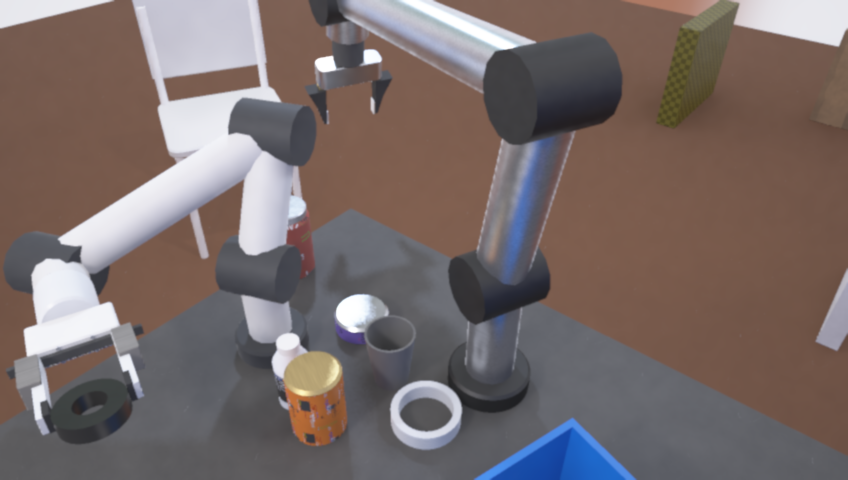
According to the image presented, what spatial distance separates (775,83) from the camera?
12.354ft

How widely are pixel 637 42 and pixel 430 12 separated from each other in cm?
397.5

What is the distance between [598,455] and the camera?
707 millimetres

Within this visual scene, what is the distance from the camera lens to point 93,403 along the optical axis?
626mm

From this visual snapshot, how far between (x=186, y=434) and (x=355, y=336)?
27.1 centimetres

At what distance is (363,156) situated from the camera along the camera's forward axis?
3.032 meters

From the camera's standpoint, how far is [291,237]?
3.457 feet

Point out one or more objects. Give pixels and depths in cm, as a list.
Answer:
- cup (390, 339): 93.4 cm

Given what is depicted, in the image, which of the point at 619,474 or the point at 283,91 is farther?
the point at 283,91

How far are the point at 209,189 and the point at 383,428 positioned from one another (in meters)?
0.397

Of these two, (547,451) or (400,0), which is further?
(400,0)

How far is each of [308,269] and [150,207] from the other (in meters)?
0.340

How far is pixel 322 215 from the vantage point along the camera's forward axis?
2637 millimetres

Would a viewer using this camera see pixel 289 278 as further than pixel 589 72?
Yes

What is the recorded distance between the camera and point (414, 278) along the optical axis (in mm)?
1123

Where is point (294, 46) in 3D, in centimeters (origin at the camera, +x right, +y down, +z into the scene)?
(-84.9, -126.9, 418.0)

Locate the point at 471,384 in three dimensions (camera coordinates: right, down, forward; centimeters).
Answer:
(6.6, 20.1, 88.9)

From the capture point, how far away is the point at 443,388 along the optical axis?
896 mm
